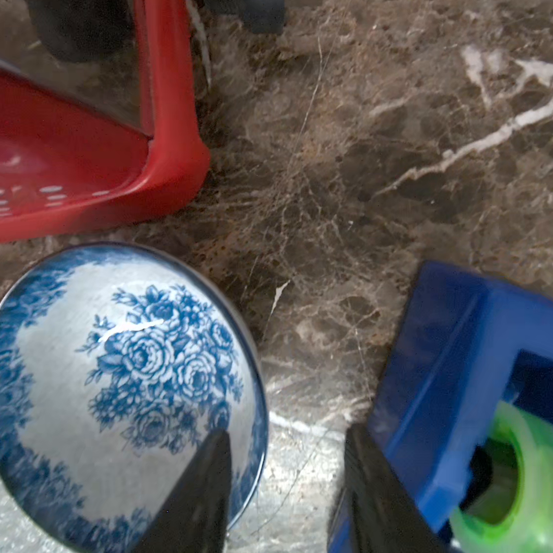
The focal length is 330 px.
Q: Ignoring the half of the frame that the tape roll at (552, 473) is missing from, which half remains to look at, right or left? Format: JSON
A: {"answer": "right"}
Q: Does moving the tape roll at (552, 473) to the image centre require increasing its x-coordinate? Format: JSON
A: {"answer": "no"}
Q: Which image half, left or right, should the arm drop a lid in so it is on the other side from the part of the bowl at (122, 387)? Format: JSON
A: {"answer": "right"}
